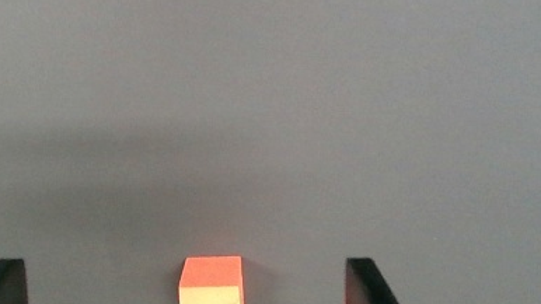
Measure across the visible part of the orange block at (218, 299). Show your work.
Real size: about 6.3 cm
Edges: (180, 299), (243, 299)
Size in the image = 243 - 180 = 63 px
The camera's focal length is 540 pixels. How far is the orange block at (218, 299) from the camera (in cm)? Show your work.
Depth = focal length * real size / size in the image = 540 * 6.3 / 63 = 54.0 cm
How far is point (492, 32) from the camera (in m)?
0.53
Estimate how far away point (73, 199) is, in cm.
59.3
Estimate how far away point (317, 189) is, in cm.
56.9
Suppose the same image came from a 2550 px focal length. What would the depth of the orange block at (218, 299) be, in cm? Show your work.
Depth = focal length * real size / size in the image = 2550 * 6.3 / 63 = 255.0 cm
